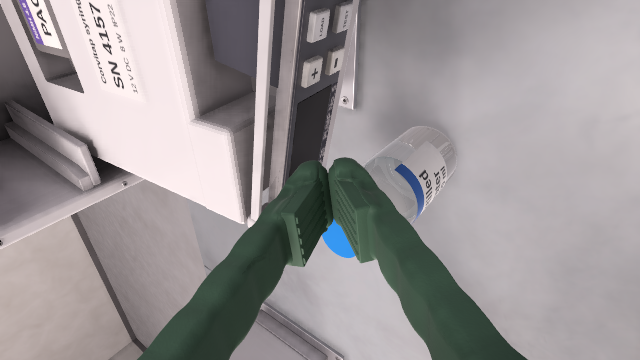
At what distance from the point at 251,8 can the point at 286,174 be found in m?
0.075

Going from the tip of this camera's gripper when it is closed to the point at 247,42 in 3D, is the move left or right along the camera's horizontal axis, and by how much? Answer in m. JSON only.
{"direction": "left", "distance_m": 0.036}

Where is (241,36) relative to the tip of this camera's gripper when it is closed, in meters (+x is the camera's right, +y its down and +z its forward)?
(-0.039, -0.065, -0.020)

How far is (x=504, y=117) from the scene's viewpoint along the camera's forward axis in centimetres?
34.7

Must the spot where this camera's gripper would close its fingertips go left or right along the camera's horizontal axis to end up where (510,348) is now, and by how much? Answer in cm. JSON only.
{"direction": "right", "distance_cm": 3.5}

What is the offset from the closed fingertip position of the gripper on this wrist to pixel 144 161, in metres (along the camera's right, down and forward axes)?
(-0.111, -0.015, 0.046)

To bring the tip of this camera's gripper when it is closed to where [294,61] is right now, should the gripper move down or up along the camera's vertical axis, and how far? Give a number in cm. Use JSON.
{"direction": "up", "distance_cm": 5.2}

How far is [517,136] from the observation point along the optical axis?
0.347 m

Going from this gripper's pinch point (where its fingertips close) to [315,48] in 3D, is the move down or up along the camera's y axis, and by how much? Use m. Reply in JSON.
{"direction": "up", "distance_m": 0.058}

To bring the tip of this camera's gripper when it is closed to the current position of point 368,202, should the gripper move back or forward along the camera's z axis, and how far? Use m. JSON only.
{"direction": "back", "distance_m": 0.041}

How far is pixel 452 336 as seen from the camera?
3.31 inches

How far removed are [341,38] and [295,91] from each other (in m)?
0.036

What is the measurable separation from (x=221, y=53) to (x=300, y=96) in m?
0.042

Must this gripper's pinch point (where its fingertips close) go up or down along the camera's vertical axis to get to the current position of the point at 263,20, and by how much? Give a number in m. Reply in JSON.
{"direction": "up", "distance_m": 0.059}

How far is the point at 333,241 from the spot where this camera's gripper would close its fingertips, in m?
0.140

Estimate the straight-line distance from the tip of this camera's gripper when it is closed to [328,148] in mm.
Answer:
47

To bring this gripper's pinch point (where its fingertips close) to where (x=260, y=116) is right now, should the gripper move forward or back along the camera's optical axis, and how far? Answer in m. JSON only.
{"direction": "back", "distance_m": 0.026}

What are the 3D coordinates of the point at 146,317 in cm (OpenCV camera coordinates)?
(-244.5, 193.8, 523.3)

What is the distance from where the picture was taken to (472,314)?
8.7cm

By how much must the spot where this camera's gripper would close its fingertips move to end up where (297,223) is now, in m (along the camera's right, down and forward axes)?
(-0.014, 0.012, -0.039)
